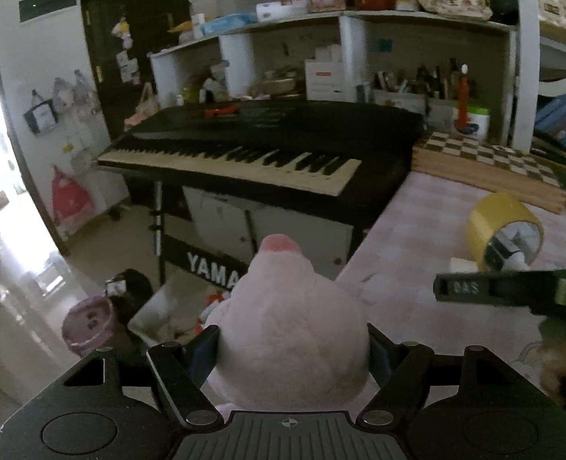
Seen from the camera, of pixel (527, 237) and pixel (169, 367) the further one is pixel (527, 237).
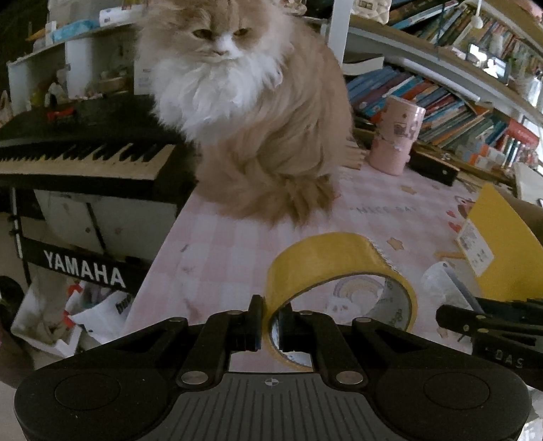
Seen from the camera, of pixel (499, 232) and pixel (375, 43) the further one is pixel (375, 43).
